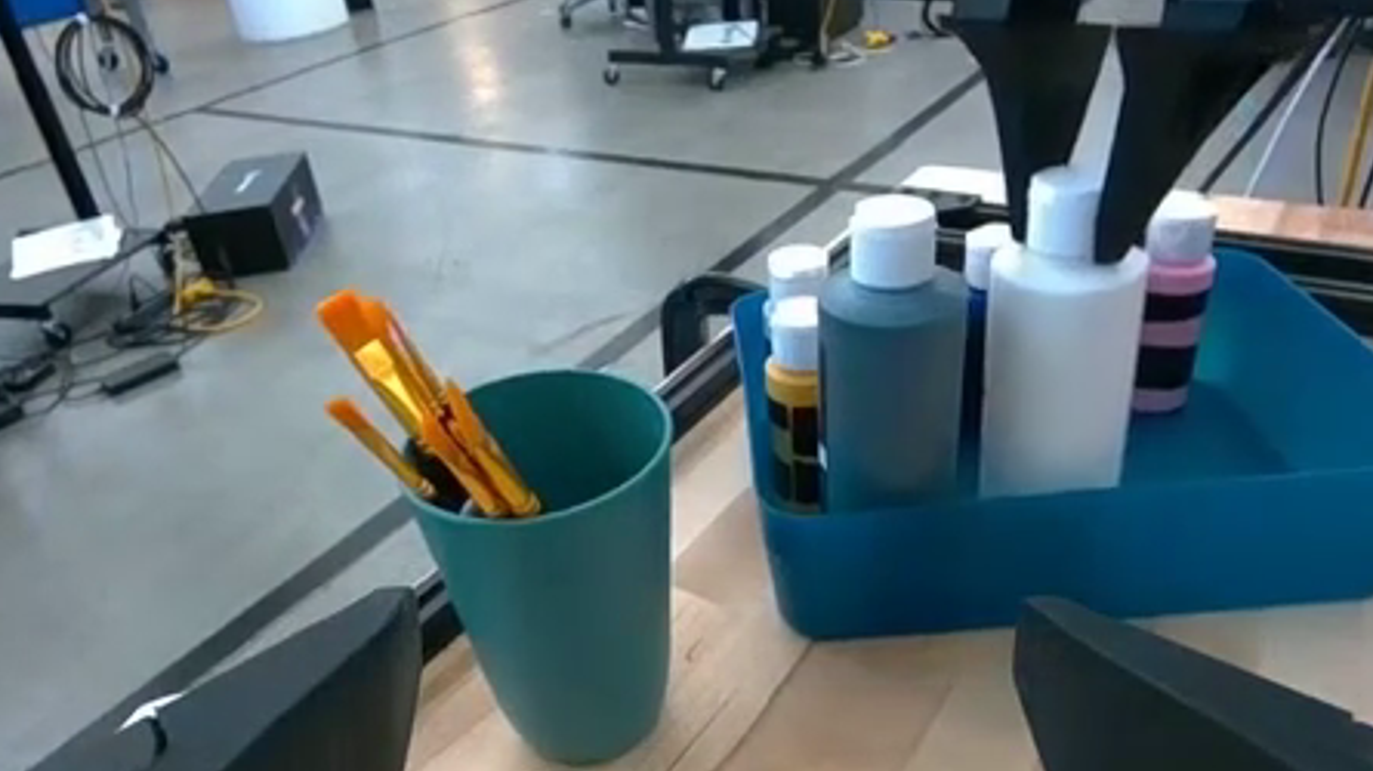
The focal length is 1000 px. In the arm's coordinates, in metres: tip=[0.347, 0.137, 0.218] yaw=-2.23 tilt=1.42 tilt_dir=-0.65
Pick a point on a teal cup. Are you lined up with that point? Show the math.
Teal cup: at (553, 578)
Spot straight below the gripper: below the image
Error right in the image ≈ -0.042 m
Error up in the image ≈ 0.150 m
Image right, in the arm's axes = (cos(yaw), sin(yaw)) = (cos(-2.23), sin(-2.23)) = (-0.612, -0.790)
Image up, in the arm's axes = (-sin(yaw), cos(yaw)) = (0.790, -0.612)
Move = error right × image right + error up × image up = -0.042 × (-0.612, -0.790) + 0.150 × (0.790, -0.612) = (0.144, -0.059) m
New position = tip + move = (0.347, 0.137) + (0.144, -0.059) = (0.491, 0.078) m
Distance to move = √(0.144² + (-0.059)²) = 0.156 m
Lined up (within 0.02 m)? 0.156 ≥ 0.02, so no
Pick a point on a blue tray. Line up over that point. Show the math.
Blue tray: at (1288, 491)
Spot straight below the gripper: below the image
Error right in the image ≈ 0.206 m
Error up in the image ≈ 0.208 m
Image right, in the arm's axes = (cos(yaw), sin(yaw)) = (cos(-2.23), sin(-2.23)) = (-0.612, -0.790)
Image up, in the arm's axes = (-sin(yaw), cos(yaw)) = (0.790, -0.612)
Move = error right × image right + error up × image up = 0.206 × (-0.612, -0.790) + 0.208 × (0.790, -0.612) = (0.038, -0.290) m
New position = tip + move = (0.347, 0.137) + (0.038, -0.290) = (0.385, -0.153) m
Distance to move = √(0.038² + (-0.290)²) = 0.292 m
Already lined up (within 0.02 m)? 0.292 ≥ 0.02, so no
